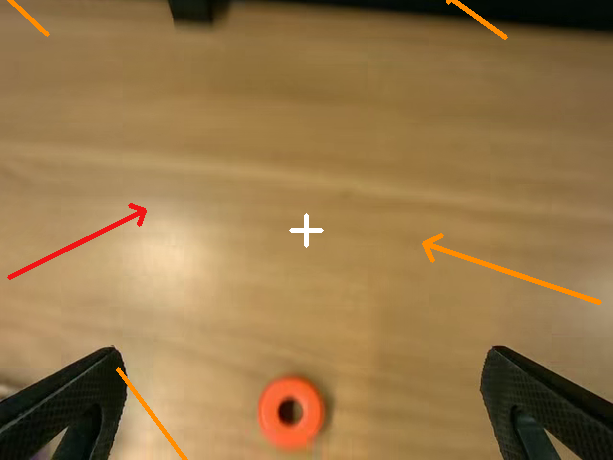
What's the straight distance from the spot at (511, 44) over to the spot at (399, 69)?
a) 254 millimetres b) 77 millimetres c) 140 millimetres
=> c
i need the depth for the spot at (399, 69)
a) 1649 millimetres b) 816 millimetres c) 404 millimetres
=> c
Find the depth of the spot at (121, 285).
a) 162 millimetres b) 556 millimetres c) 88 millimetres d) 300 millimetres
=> d
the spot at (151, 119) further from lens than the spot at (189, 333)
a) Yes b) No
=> a
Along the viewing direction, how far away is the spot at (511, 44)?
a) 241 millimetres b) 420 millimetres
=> b
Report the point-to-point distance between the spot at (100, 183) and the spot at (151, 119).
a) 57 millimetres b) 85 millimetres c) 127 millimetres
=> b
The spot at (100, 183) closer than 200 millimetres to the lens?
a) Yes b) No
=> b
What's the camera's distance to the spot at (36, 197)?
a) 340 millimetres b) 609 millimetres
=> a
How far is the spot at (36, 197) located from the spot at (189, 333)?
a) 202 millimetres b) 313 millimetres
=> a
